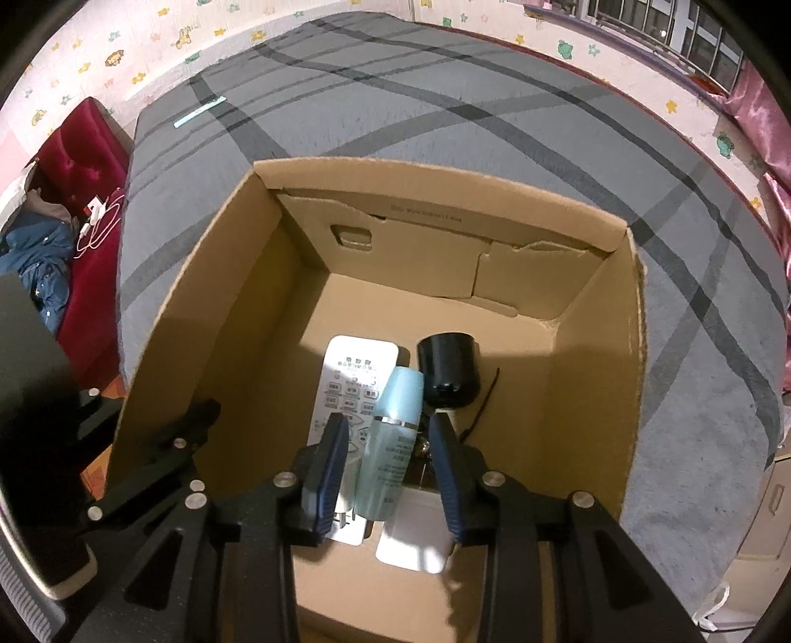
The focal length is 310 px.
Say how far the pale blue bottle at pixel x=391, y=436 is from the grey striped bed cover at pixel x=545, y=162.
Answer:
That's roughly 37.3 cm.
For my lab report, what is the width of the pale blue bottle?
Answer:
I'd say 2.5 cm.
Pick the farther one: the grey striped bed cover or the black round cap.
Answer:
The grey striped bed cover is the more distant one.
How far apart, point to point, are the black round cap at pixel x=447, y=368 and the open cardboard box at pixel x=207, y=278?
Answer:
Around 14.4 cm.
